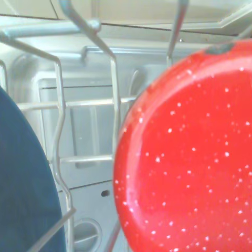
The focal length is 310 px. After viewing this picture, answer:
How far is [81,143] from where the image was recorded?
0.32m

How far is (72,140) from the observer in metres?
0.31

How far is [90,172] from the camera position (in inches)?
12.50

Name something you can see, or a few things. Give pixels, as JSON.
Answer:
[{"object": "red mug", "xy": [219, 152]}, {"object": "dark blue rounded dish", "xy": [9, 174]}]

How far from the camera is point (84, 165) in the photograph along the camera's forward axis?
1.035 feet

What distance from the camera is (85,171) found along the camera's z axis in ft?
1.03
